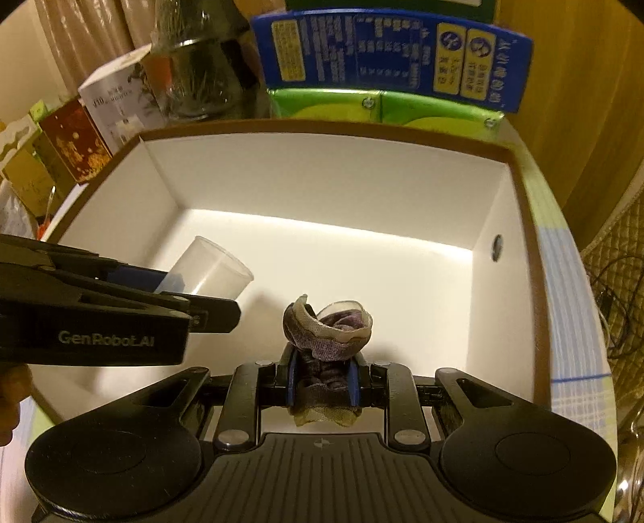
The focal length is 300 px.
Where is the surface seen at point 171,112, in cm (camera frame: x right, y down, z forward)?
(-19.4, -21.6, 31.4)

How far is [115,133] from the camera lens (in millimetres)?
343

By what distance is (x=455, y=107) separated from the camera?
0.249m

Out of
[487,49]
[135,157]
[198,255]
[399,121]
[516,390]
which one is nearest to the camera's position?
[516,390]

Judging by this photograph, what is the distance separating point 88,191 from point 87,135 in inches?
10.55

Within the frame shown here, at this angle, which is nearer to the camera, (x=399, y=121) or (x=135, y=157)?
(x=135, y=157)

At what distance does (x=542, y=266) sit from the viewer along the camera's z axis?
0.388ft

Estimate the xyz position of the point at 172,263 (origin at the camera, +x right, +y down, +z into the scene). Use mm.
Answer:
(-157, -16, 294)

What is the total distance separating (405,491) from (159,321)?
8.1cm

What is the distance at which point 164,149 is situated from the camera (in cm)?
25.6

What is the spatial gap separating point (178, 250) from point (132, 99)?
0.782 ft

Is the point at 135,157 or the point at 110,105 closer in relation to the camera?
the point at 135,157

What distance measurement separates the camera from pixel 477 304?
0.216 meters

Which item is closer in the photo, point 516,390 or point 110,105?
point 516,390

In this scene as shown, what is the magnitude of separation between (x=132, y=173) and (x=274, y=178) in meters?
0.154

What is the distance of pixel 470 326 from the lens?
0.222 metres

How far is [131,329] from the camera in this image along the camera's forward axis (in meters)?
0.075

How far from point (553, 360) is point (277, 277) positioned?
26.1 centimetres

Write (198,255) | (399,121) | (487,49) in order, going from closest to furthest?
(198,255)
(487,49)
(399,121)

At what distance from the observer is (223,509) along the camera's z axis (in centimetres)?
3.7

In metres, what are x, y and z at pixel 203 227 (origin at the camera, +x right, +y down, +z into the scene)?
(-0.130, -0.057, 0.314)

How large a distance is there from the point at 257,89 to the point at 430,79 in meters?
0.208

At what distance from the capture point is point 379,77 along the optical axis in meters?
0.253
